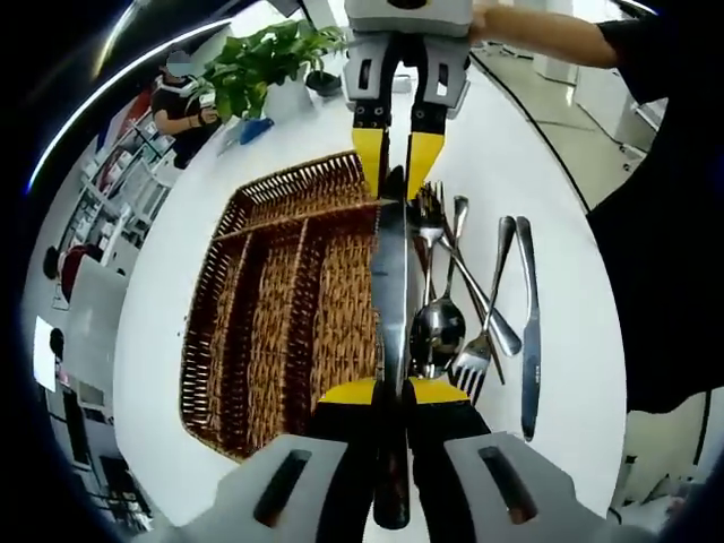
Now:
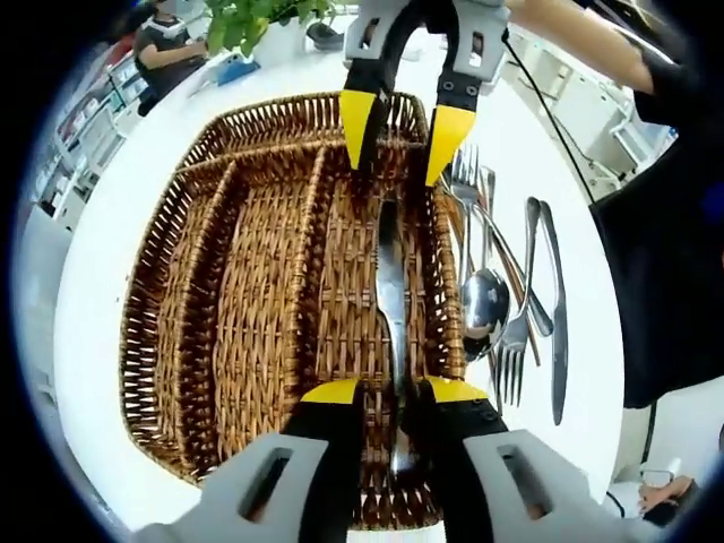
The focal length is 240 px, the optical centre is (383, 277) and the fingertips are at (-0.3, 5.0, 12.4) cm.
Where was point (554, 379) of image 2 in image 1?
[524, 397]
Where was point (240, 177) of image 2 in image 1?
[258, 242]
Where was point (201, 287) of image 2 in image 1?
[237, 325]
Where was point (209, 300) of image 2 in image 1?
[244, 333]
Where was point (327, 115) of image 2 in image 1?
[323, 178]
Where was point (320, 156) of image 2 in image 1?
[305, 227]
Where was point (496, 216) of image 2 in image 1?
[463, 243]
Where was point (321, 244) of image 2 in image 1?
[314, 292]
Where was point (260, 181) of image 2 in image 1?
[275, 243]
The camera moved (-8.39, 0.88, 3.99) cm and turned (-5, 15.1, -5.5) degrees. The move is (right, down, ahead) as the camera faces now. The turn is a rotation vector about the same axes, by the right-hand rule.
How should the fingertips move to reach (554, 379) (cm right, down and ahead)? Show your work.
In image 1: (524, 397)
Lens distortion: too large to triangulate
Estimated depth ≈ 15.2 cm
Right of the camera ≈ 14.6 cm
Down from the camera ≈ 8.7 cm
Offset = (right, down, depth) - fingertips = (14.6, 8.7, 15.2) - (-0.3, 5.0, 12.4) = (14.9, 3.7, 2.8) cm
Between the fingers? no
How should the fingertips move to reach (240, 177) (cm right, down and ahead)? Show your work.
In image 1: (258, 242)
Lens distortion: too large to triangulate
Estimated depth ≈ 17.2 cm
Right of the camera ≈ -12.8 cm
Down from the camera ≈ -9.0 cm
Offset = (right, down, depth) - fingertips = (-12.8, -9.0, 17.2) - (-0.3, 5.0, 12.4) = (-12.5, -14.0, 4.8) cm
Between the fingers? no
